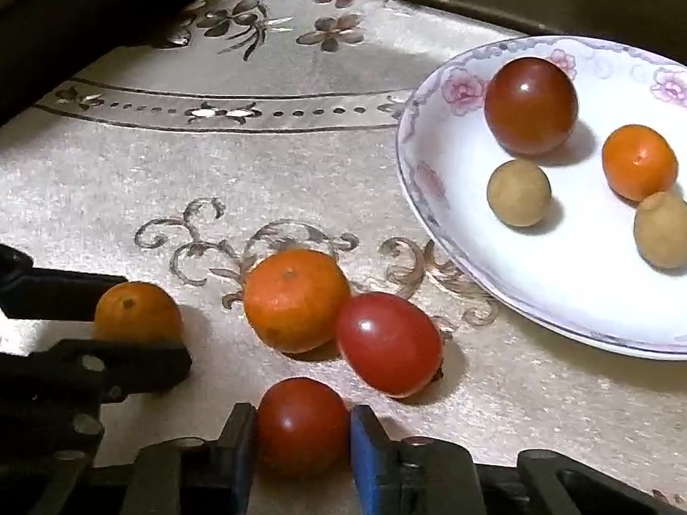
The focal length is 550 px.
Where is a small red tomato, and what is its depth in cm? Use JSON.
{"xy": [302, 423], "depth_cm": 12.5}
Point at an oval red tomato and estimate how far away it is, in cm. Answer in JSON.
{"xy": [388, 345], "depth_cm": 15.7}
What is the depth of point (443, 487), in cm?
7.8
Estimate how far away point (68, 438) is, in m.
0.119
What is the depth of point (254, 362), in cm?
18.7
